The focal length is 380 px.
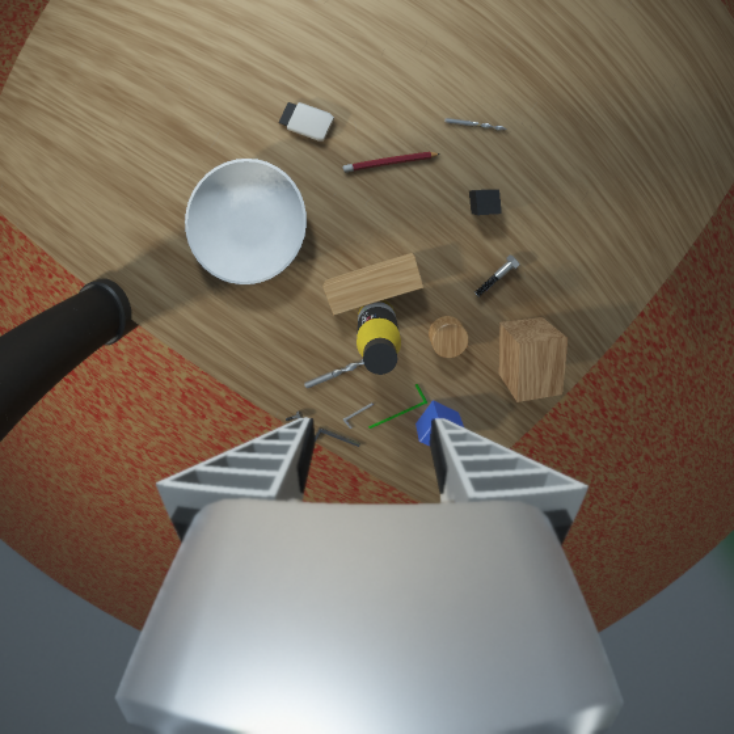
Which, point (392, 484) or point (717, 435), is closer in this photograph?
point (392, 484)

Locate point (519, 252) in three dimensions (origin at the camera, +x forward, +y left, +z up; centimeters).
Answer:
(39.7, -17.7, 13.3)

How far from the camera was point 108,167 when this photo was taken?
1.114 feet

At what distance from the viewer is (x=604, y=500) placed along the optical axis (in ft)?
6.084

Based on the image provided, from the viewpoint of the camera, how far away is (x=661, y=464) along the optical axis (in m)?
1.755

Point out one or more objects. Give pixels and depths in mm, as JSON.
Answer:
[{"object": "pencil", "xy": [389, 161], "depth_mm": 349}, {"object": "bottle", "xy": [378, 337], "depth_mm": 334}, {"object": "bowl", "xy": [245, 220], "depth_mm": 377}, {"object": "cylinder", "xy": [448, 337], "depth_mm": 414}, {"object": "bolt", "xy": [498, 274], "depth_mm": 397}, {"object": "block", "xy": [372, 283], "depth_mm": 387}]

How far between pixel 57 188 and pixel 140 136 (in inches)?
6.06

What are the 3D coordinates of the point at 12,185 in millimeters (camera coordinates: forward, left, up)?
(329, 521, 267)

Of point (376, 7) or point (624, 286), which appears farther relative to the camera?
point (624, 286)

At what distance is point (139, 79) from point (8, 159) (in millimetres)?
262

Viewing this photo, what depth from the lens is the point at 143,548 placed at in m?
2.067

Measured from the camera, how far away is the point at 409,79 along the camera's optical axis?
313 millimetres

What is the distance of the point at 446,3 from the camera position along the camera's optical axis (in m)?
0.267

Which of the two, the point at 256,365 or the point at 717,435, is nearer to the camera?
the point at 256,365

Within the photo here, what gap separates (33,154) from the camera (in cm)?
31.4

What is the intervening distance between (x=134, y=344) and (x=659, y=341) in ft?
7.834

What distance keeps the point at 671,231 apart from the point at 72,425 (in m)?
2.434

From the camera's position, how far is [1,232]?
1.128 m
